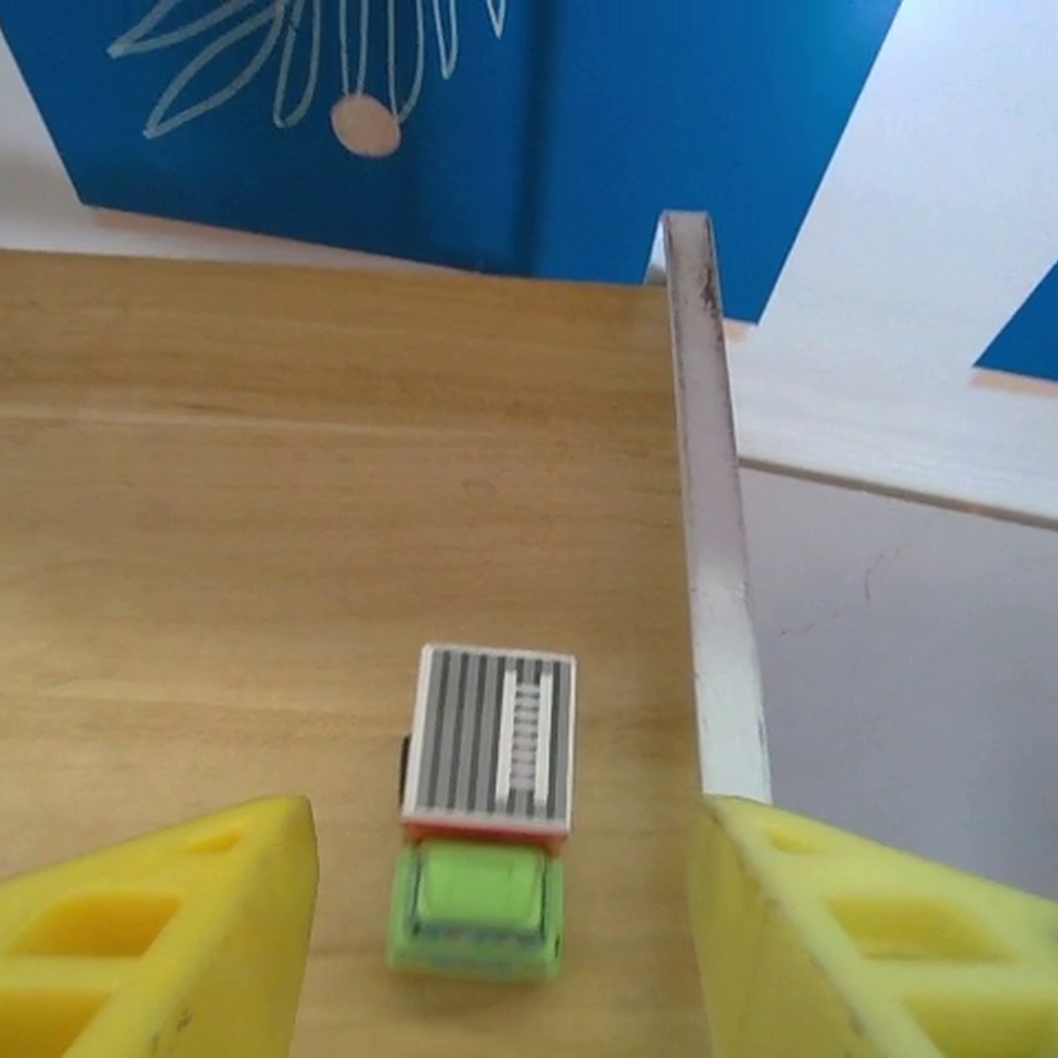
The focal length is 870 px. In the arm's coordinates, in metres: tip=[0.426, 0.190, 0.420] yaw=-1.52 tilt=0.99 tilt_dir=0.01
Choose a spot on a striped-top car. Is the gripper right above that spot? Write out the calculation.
Striped-top car: pixel (488, 750)
Where the gripper would land: (487, 890)
Error right in the picture ≈ 0.000 m
Error up in the picture ≈ 0.020 m
Picture right, in the arm's axes = (cos(yaw), sin(yaw)) = (cos(-1.52), sin(-1.52)) = (0.051, -0.999)
Picture up, in the arm's axes = (-sin(yaw), cos(yaw)) = (0.999, 0.051)
Move = error right · picture right + error up · picture up = 0.000 · (0.051, -0.999) + 0.020 · (0.999, 0.051) = (0.020, 0.001) m
Target = tip + move = (0.426, 0.190) + (0.020, 0.001) = (0.446, 0.191) m
Length of the move = √(0.020² + 0.001²) = 0.02002 m
Lined up (within 0.02 m)? 0.02002 ≥ 0.02, so no
